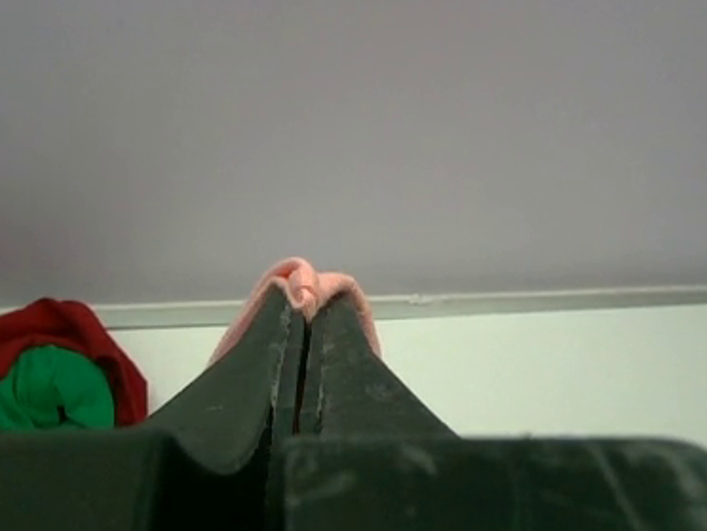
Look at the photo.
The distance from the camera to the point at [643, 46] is 0.678 m.
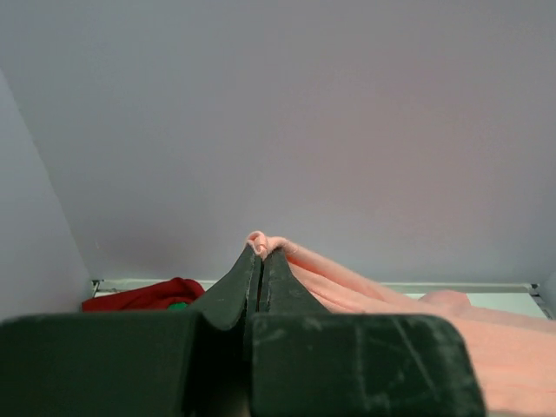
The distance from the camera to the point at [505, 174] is 0.670 m.
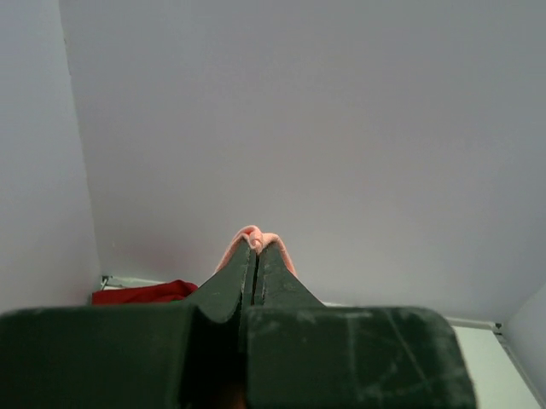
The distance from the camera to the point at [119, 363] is 0.031 m.
